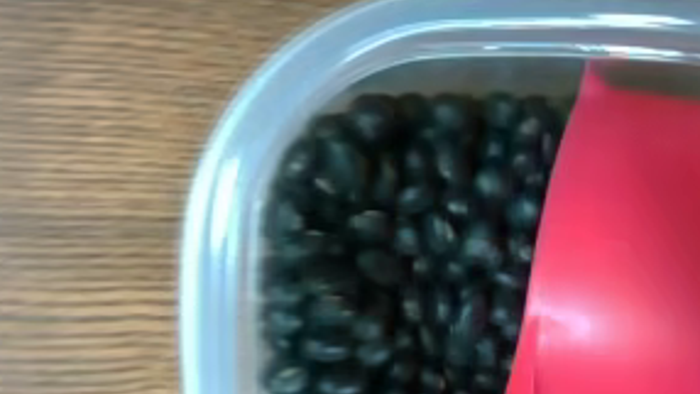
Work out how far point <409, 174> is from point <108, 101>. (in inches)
About 2.7 in, straight-line.
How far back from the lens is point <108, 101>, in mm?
It's 187 mm away.
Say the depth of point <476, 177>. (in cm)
Estimated at 17.3 cm.
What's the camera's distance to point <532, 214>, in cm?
I'd say 17.0 cm.
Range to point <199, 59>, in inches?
The camera is 7.5 in from point <199, 59>.
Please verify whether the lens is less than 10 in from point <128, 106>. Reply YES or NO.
YES
